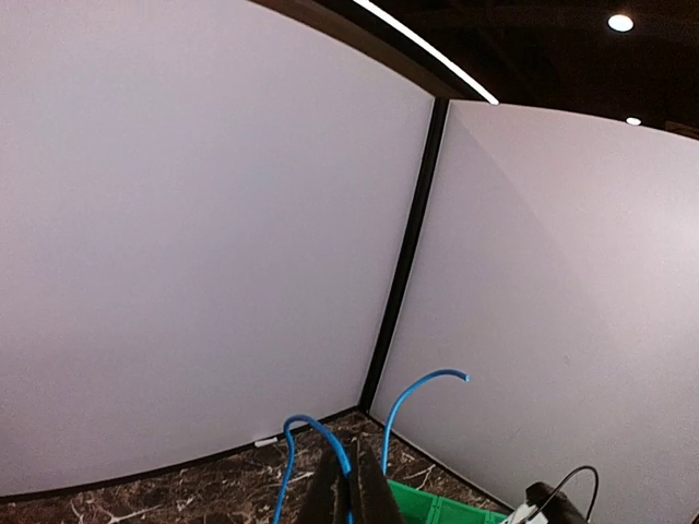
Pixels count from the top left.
**Question:** Give an estimate of the distance between pixel (89, 207) and pixel (400, 229). Give it in millimeters.
**Answer:** 761 millimeters

**Question:** Is pixel (133, 97) farther from the camera than pixel (611, 364), or is it the other way around?
**Answer:** Pixel (611, 364)

**Question:** Between pixel (133, 97) and pixel (395, 204), how far is it in millimeters?
**Answer:** 683 millimeters

**Question:** Relative to pixel (208, 263), how far back does pixel (395, 204) sit in millimeters?
**Answer:** 319 millimeters

**Question:** What's the range from the camera to pixel (400, 229) in millimeters?
**Answer:** 1008 millimeters

**Question:** What's the depth to pixel (48, 411) in millimeters?
**Answer:** 483 millimeters

**Question:** What's the camera's distance to pixel (89, 207) in millimeters?
**Answer:** 471 millimeters

